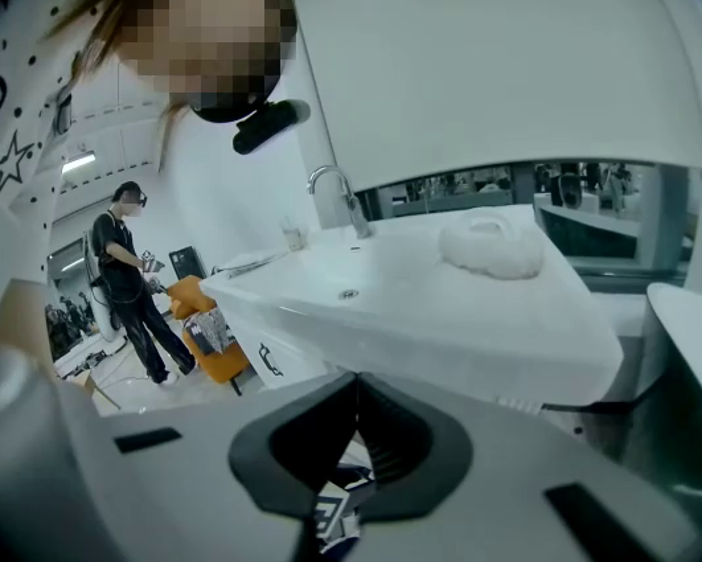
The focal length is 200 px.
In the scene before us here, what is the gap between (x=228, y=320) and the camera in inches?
25.15

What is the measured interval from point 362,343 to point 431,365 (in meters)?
0.07

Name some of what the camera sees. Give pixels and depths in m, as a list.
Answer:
- orange chair (218, 364): 0.887 m
- tap (357, 216): 0.541 m
- white worktop (464, 315): 0.186 m

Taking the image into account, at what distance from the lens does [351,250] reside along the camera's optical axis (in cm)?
58.7

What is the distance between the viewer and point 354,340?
0.19 m

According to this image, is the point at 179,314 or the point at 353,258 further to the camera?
the point at 179,314

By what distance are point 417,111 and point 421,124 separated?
4.6 centimetres

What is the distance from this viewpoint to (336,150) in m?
0.72

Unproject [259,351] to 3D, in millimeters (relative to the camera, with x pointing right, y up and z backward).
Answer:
(-269, -208, -547)

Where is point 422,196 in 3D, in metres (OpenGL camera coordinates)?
(0.376, 0.446, -0.956)

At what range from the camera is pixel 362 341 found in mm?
183

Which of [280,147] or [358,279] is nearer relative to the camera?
[358,279]

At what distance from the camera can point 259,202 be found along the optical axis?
91.5 centimetres

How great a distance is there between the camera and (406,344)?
0.15m

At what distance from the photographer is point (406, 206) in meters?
1.04

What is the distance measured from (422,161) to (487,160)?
0.20 meters

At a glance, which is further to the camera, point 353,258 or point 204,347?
point 204,347

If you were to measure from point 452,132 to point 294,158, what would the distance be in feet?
1.85
